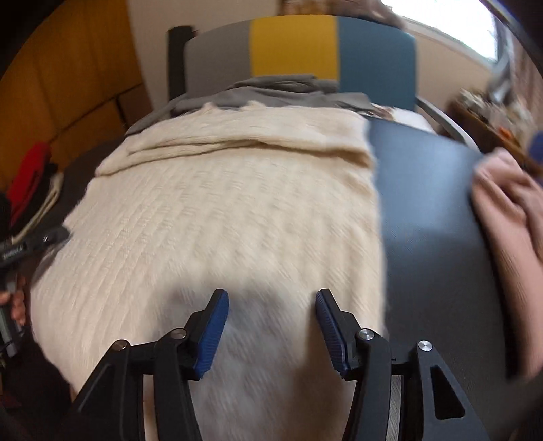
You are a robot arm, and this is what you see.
**Please tell me the depth of the dark table @ (428, 204) as seen from the camera. Use cm. Leave out the unit.**
20.2

**How far back from the lens is the spot at pixel (373, 145)? Use cm. Leave out the unit.**
29.0

**Tell me the distance from the viewpoint to the fluffy cream sweater @ (221, 210). Use cm. Leave out the unit.**
20.2

**Need the farther of the spot at pixel (348, 274) and the spot at pixel (196, 229) from the camera.**
spot at pixel (196, 229)

